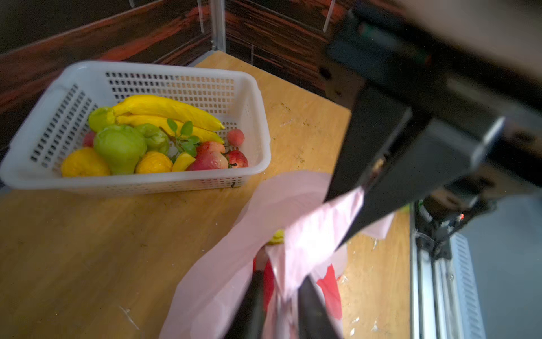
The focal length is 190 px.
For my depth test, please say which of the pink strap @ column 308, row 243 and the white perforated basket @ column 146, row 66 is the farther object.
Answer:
the white perforated basket
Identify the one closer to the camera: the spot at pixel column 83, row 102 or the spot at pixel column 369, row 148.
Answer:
the spot at pixel column 369, row 148
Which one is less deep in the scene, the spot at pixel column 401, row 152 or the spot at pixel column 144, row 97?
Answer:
the spot at pixel column 401, row 152
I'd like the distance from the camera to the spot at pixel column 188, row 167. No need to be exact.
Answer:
31 centimetres
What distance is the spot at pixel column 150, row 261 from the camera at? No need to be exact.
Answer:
30 centimetres
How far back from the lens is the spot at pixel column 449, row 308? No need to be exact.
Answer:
35 centimetres
